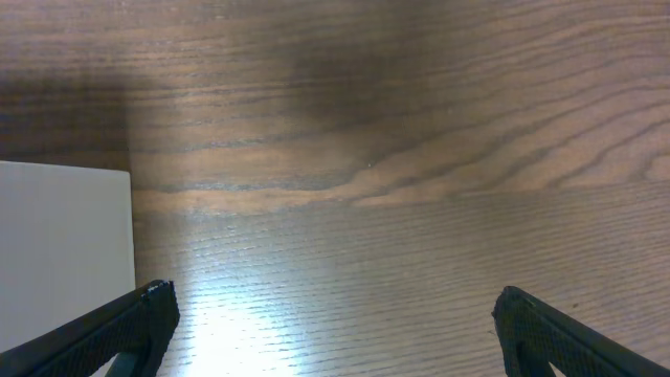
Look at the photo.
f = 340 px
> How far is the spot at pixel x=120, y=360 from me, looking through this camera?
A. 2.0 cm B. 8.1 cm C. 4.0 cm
B
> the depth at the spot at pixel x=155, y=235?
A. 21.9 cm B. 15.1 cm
A
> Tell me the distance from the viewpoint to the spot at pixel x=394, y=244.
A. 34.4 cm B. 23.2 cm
B
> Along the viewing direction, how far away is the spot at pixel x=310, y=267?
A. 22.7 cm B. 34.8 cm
A
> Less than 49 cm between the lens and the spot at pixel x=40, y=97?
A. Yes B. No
A
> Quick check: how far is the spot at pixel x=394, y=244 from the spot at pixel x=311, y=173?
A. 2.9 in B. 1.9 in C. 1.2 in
A
